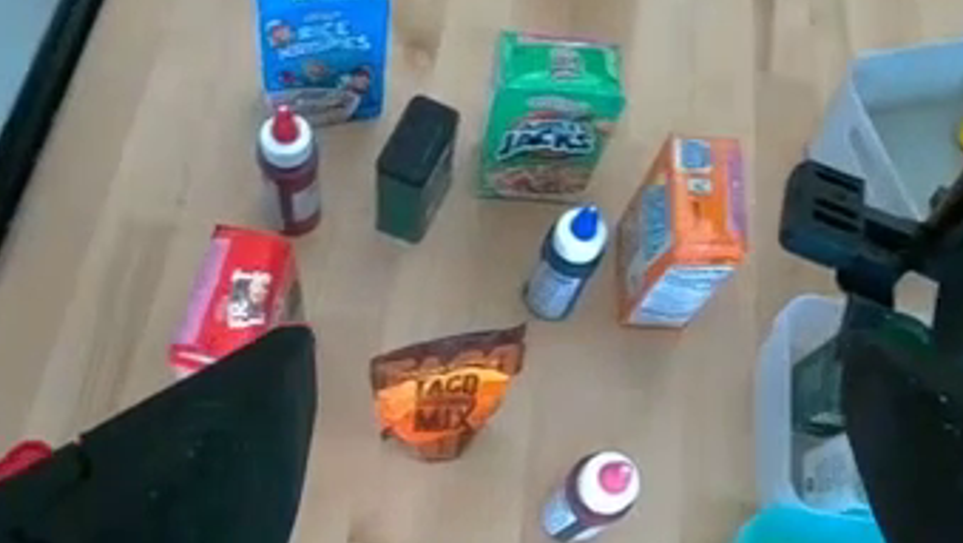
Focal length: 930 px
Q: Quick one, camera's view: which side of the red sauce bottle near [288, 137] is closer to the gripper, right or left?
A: right
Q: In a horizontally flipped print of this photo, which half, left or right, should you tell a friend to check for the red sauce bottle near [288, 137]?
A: right
